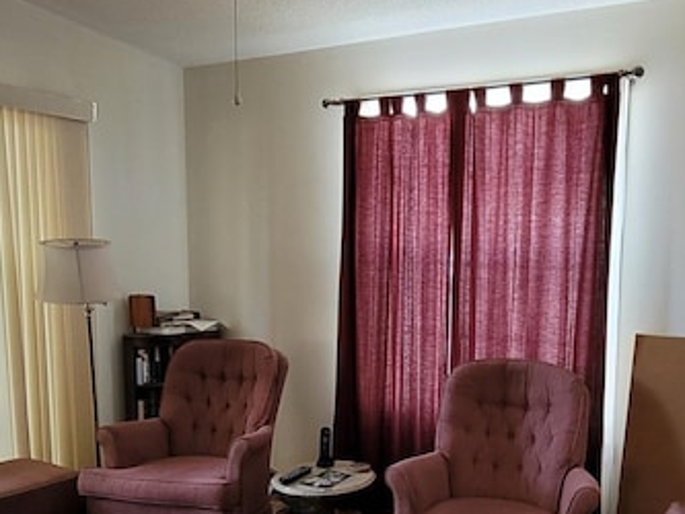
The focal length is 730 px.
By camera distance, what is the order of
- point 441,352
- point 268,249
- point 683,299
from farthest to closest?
point 268,249
point 441,352
point 683,299

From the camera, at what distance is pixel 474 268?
142 inches

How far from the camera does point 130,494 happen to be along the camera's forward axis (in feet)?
10.6

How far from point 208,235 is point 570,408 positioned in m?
2.59

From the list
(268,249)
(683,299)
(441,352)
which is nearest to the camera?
(683,299)

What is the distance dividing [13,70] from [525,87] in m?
2.47

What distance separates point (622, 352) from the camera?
3.27 m

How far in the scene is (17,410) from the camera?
12.5 feet

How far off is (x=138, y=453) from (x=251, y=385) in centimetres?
63

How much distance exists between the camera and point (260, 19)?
3813 millimetres

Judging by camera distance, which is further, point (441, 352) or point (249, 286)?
point (249, 286)

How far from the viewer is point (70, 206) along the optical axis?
4117mm

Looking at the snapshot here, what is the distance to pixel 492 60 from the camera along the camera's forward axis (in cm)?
367

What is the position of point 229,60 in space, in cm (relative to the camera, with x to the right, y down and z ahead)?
(-65, -114, 459)

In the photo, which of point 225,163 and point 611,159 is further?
point 225,163

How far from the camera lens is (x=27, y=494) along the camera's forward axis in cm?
322

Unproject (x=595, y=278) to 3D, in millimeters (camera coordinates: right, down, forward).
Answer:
(1171, 100, 3258)

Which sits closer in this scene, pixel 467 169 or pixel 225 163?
pixel 467 169

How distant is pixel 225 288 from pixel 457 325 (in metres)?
1.62

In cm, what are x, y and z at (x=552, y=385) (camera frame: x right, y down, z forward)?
(92, 56, 305)

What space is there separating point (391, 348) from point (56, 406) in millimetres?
1807

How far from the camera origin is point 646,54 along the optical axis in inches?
129

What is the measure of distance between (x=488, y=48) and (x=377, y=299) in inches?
54.4
